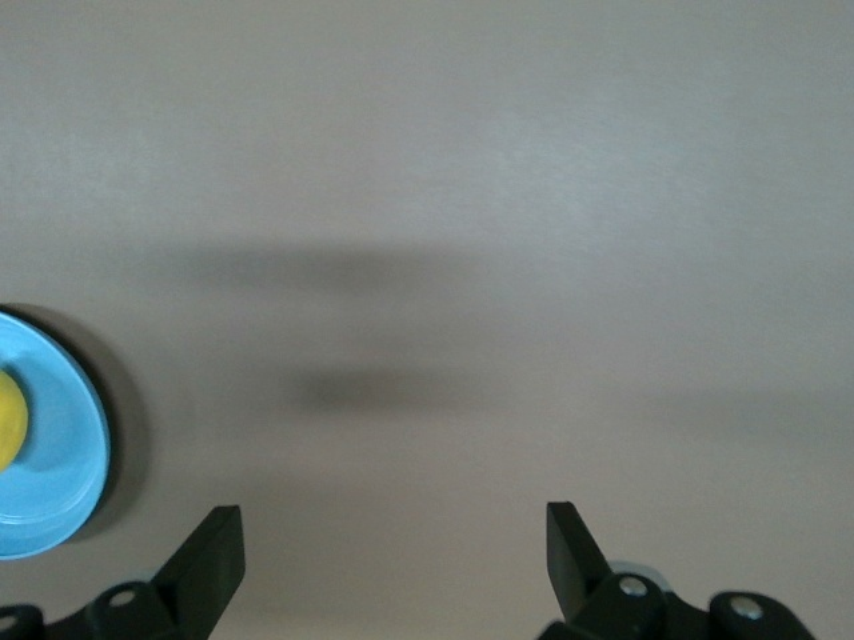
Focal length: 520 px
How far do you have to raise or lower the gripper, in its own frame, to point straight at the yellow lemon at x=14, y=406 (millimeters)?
down 23
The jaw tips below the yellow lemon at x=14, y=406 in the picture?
yes
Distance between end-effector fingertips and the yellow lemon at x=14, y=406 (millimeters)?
350
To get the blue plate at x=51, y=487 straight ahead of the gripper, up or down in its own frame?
down
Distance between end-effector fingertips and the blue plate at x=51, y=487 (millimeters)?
377
